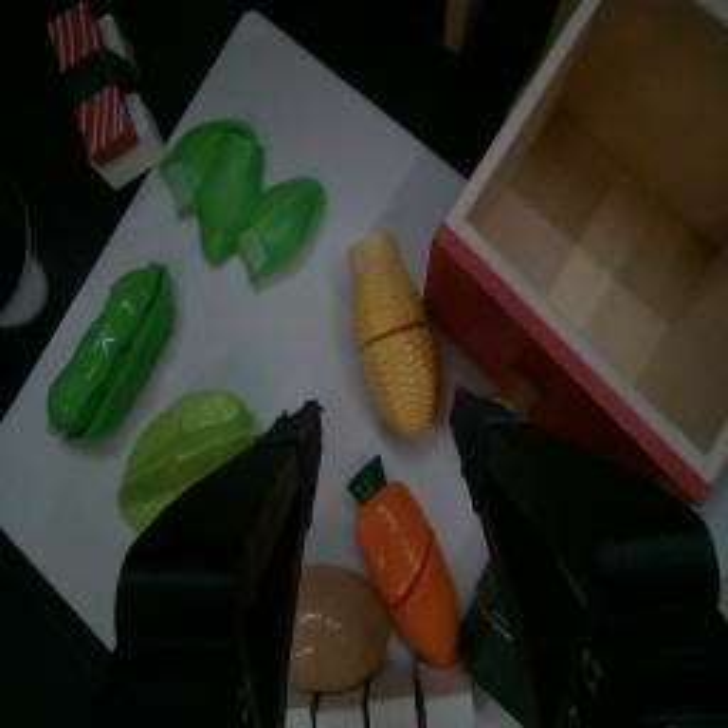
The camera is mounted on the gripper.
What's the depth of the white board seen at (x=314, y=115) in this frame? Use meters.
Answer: Depth: 0.273 meters.
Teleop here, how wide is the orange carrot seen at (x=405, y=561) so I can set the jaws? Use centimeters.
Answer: About 3.1 centimeters.
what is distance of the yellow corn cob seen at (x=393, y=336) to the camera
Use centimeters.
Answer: 21.3 centimeters or so.
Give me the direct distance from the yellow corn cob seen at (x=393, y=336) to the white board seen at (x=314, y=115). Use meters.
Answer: My estimate is 0.128 meters.
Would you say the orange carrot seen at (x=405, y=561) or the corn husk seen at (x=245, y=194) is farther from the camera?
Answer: The corn husk is more distant.
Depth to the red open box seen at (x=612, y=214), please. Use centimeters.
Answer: 24.7 centimeters or so.
